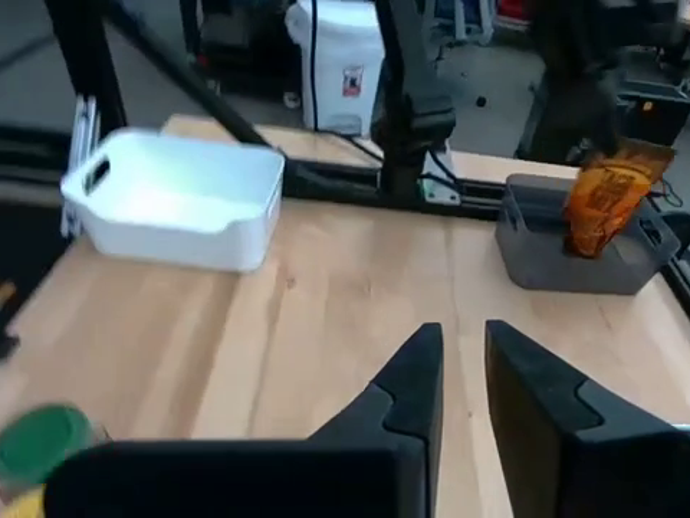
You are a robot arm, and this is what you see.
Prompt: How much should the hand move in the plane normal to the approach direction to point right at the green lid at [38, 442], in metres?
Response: 0.213 metres to the left, 0.124 metres down

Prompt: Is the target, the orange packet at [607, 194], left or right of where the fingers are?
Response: right

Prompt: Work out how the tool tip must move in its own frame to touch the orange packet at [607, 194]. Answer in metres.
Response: 0.181 metres to the right, 0.043 metres down, 0.356 metres forward

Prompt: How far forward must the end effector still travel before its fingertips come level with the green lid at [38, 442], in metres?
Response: 0.104 metres

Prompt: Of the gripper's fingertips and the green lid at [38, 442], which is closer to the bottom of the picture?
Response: the green lid at [38, 442]

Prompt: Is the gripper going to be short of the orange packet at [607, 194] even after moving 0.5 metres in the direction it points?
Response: no

